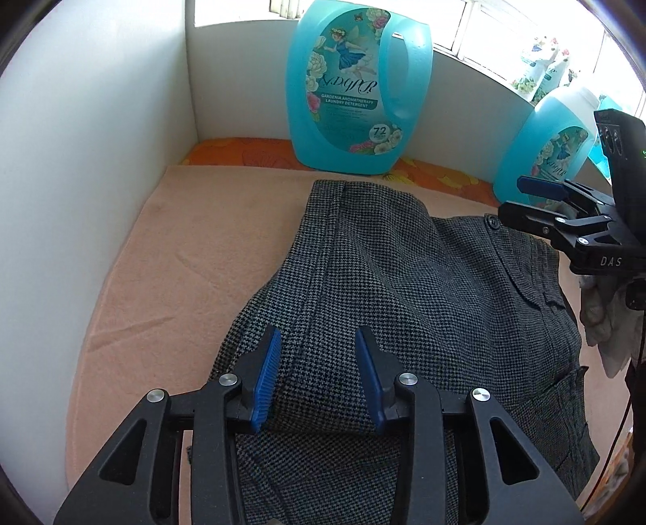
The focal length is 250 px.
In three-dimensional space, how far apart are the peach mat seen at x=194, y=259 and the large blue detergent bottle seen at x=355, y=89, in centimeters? roughly 24.3cm
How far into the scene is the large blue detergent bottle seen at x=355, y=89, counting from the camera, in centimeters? roughly 21.1cm
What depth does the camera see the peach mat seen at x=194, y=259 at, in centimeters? roughly 23.0cm
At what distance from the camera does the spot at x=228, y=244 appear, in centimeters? roughly 24.5cm
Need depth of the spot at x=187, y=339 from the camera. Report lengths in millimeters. roughly 187mm
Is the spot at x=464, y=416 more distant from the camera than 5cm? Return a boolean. true
